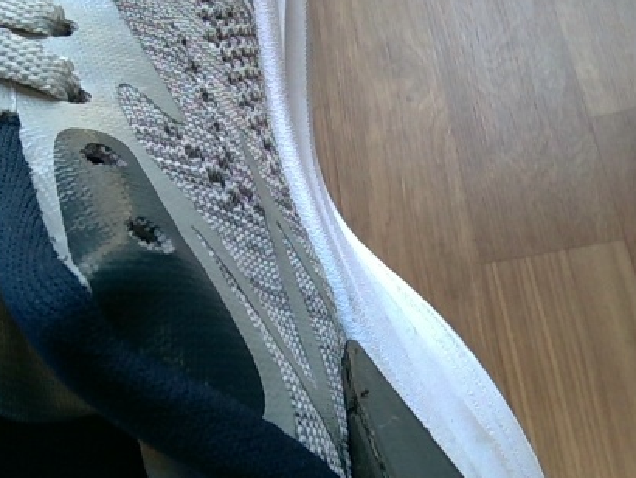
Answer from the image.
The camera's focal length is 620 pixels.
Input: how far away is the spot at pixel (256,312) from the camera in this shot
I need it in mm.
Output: 80
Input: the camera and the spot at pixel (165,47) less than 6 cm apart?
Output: no
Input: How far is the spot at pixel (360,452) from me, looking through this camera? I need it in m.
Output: 0.075
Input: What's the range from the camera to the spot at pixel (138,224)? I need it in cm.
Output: 6.8
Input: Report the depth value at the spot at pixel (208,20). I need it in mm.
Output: 116
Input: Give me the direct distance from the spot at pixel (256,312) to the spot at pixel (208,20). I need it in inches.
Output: 2.5
